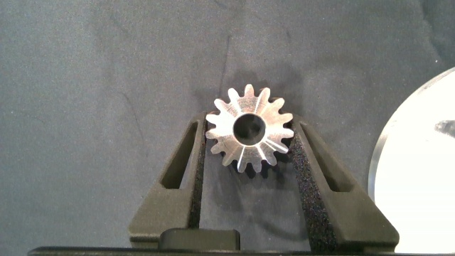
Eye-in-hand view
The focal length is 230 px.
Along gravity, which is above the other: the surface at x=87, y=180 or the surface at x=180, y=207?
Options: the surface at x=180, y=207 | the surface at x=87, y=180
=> the surface at x=180, y=207
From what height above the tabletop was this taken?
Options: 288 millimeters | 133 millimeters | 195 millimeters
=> 133 millimeters
